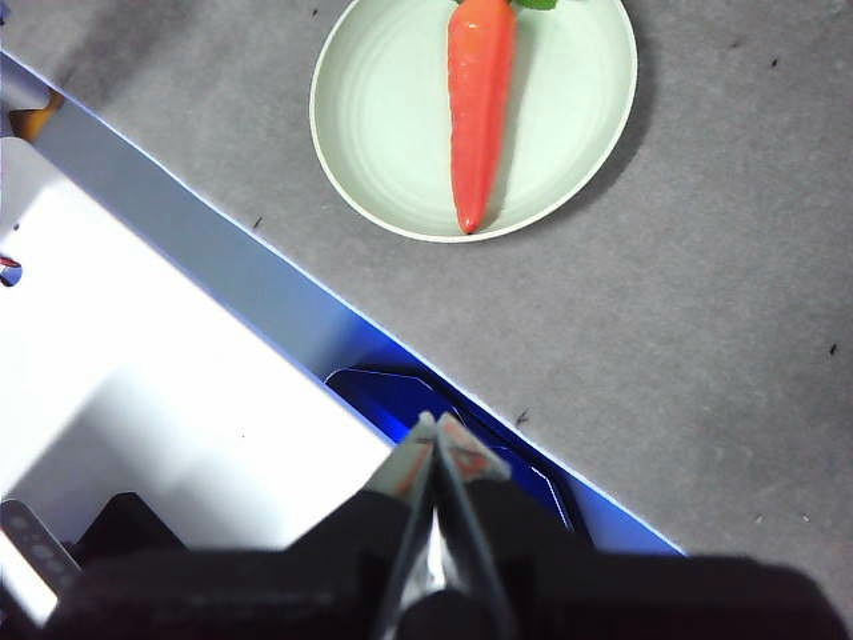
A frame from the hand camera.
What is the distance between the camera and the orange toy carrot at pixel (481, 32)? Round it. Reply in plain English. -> I'd say 35 cm.
